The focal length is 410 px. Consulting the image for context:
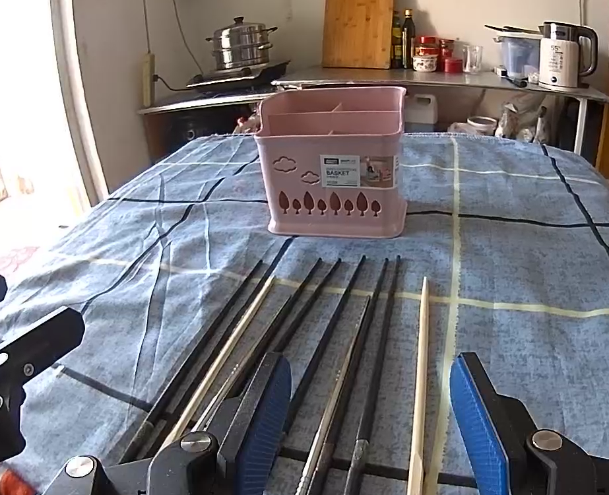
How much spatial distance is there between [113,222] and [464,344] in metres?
0.479

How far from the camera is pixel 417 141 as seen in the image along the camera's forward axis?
0.663m

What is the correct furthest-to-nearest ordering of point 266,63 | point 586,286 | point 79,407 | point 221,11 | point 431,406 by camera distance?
point 221,11
point 266,63
point 586,286
point 79,407
point 431,406

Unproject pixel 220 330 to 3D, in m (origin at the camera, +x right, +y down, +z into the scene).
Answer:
(-0.069, 0.066, 0.319)

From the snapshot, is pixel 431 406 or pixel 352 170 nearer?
pixel 431 406

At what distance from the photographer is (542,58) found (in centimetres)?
108.1

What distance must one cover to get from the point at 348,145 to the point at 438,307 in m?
0.172

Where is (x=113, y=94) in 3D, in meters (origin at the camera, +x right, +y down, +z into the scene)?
(-0.806, -0.623, 1.457)

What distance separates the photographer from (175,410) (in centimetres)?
25.2

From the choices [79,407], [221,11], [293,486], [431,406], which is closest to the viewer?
[293,486]

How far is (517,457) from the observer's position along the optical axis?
6.4 cm

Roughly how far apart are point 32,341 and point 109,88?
1625 mm

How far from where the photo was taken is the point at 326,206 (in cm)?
41.8

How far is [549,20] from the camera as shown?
4.200 feet

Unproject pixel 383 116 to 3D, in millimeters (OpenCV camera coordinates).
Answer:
(77, -134, 394)

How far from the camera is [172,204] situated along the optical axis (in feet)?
1.813

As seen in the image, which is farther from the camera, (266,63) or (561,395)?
(266,63)

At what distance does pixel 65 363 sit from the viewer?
0.295 m

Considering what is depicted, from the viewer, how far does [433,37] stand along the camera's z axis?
59.67 inches

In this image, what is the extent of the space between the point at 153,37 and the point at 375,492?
188.8 centimetres

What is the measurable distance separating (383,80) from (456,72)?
376 mm

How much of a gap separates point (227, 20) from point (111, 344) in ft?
6.211
